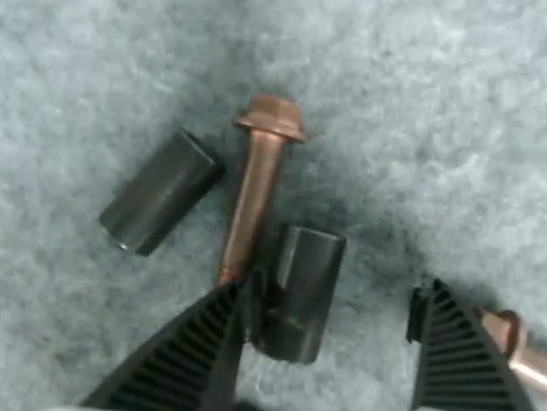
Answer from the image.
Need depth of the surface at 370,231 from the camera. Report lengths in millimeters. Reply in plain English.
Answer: 120mm.
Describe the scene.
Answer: Two dark cylinders and a copper-coloured flanged bolt lie on a mottled grey surface. Another copper-coloured part is partly in view at the lower right. Two black, ridged gripper fingers reach in from the bottom edge.
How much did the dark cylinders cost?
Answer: Can't tell from the photo.
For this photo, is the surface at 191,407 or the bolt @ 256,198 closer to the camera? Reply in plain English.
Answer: The nearer one is the surface at 191,407.
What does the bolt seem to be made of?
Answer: It seems to be made of metal with a copper-coloured finish.
